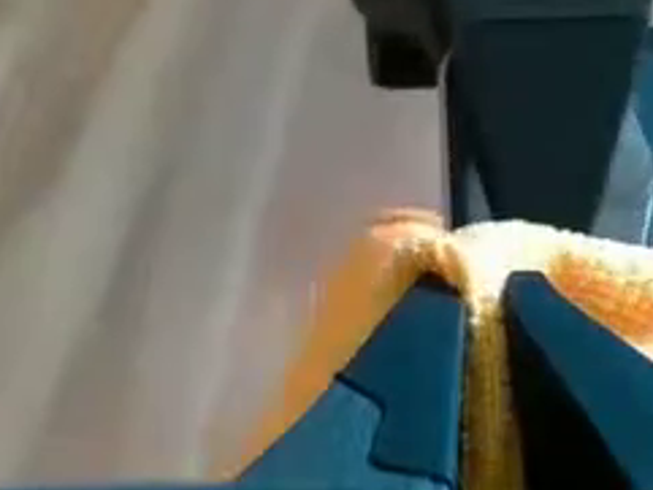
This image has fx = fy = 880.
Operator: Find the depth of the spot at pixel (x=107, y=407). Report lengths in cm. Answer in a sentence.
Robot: From the lens, the spot at pixel (x=107, y=407) is about 23.6 cm away.
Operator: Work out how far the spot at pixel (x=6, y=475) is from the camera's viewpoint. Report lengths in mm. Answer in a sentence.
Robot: The spot at pixel (x=6, y=475) sits 229 mm from the camera.
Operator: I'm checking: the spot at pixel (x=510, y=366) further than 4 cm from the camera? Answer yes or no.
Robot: Yes.
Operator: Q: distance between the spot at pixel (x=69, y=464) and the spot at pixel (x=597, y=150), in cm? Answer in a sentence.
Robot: From the spot at pixel (x=69, y=464) to the spot at pixel (x=597, y=150) it is 16.1 cm.
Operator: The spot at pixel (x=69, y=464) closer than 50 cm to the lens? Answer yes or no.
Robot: Yes.
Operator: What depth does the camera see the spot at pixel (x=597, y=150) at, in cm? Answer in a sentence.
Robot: The range from the camera to the spot at pixel (x=597, y=150) is 12.6 cm.
